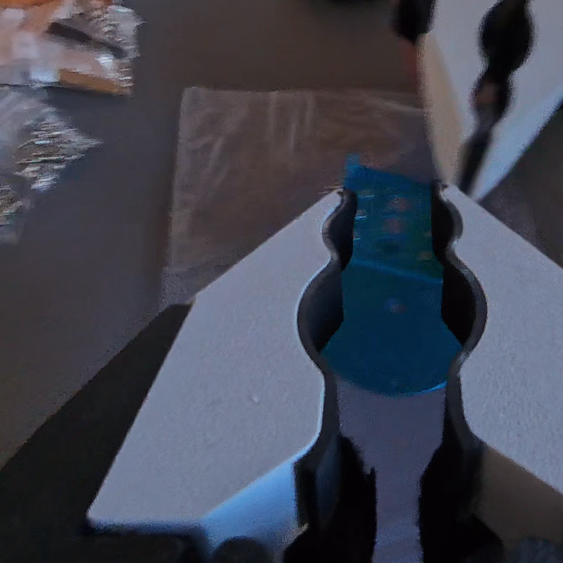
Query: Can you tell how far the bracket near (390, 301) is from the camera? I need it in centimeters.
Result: That's 19.0 centimeters.
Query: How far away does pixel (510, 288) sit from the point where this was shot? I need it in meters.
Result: Looks like 0.092 meters.
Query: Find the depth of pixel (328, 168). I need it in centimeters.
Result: The depth is 29.4 centimeters.
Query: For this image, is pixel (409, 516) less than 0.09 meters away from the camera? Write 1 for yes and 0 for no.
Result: 0
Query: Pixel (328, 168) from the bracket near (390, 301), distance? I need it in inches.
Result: The distance is about 4.9 inches.
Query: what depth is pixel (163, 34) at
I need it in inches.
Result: It's 13.8 inches away.
